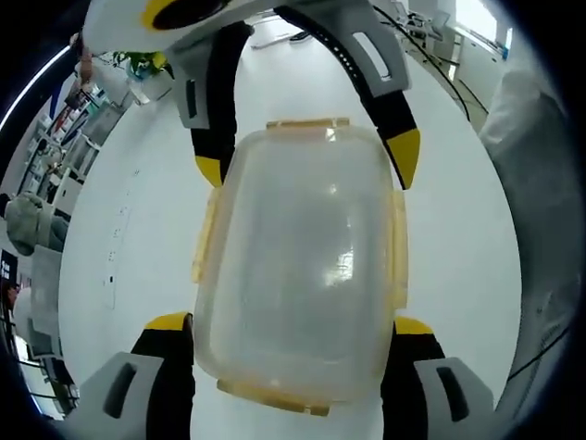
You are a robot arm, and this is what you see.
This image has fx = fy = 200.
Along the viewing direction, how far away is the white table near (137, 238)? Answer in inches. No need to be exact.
9
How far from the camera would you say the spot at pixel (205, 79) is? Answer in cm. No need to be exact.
7
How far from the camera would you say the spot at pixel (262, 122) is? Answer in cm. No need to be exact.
25
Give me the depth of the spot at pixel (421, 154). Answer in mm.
183
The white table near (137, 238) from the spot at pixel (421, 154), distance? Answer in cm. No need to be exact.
40
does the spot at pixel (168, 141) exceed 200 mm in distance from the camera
Yes
